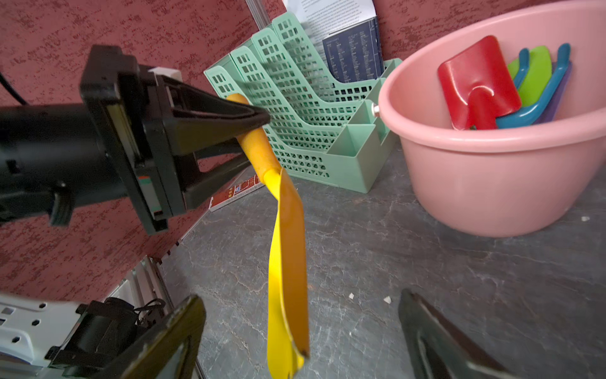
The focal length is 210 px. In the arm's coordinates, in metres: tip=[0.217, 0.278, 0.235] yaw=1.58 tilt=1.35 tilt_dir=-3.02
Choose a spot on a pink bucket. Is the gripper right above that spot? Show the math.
Pink bucket: pixel (497, 183)
Going straight down, the gripper lands: below the picture
Gap right in the picture: about 0.153 m
Gap up in the picture: about 0.113 m
Picture right, in the arm's axes = (cos(yaw), sin(yaw)) = (cos(1.58), sin(1.58)) = (-0.009, 1.000)
Picture up, in the arm's axes = (-sin(yaw), cos(yaw)) = (-1.000, -0.009)
Move = gap right * picture right + gap up * picture up = 0.153 * (-0.009, 1.000) + 0.113 * (-1.000, -0.009) = (-0.114, 0.152) m
Target = tip + move = (0.217, 0.278) + (-0.114, 0.152) = (0.103, 0.430) m
Distance to move = sqrt((-0.114)^2 + 0.152^2) = 0.190 m
Lined up (within 0.02 m)? 0.190 >= 0.02, so no
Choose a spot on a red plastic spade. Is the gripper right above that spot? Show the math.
Red plastic spade: pixel (478, 87)
Going straight down, the gripper lands: below the picture
Gap right in the picture: about 0.209 m
Gap up in the picture: about 0.242 m
Picture right, in the arm's axes = (cos(yaw), sin(yaw)) = (cos(1.58), sin(1.58)) = (-0.009, 1.000)
Picture up, in the arm's axes = (-sin(yaw), cos(yaw)) = (-1.000, -0.009)
Move = gap right * picture right + gap up * picture up = 0.209 * (-0.009, 1.000) + 0.242 * (-1.000, -0.009) = (-0.244, 0.207) m
Target = tip + move = (0.217, 0.278) + (-0.244, 0.207) = (-0.027, 0.485) m
Distance to move = sqrt((-0.244)^2 + 0.207^2) = 0.320 m
Lined up (within 0.02 m)? 0.320 >= 0.02, so no
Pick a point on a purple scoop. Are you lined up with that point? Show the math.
Purple scoop: pixel (548, 115)
Going straight down, the gripper lands: below the picture
Gap right in the picture: about 0.249 m
Gap up in the picture: about 0.189 m
Picture right, in the arm's axes = (cos(yaw), sin(yaw)) = (cos(1.58), sin(1.58)) = (-0.009, 1.000)
Picture up, in the arm's axes = (-sin(yaw), cos(yaw)) = (-1.000, -0.009)
Move = gap right * picture right + gap up * picture up = 0.249 * (-0.009, 1.000) + 0.189 * (-1.000, -0.009) = (-0.191, 0.247) m
Target = tip + move = (0.217, 0.278) + (-0.191, 0.247) = (0.026, 0.525) m
Distance to move = sqrt((-0.191)^2 + 0.247^2) = 0.312 m
Lined up (within 0.02 m)? 0.312 >= 0.02, so no
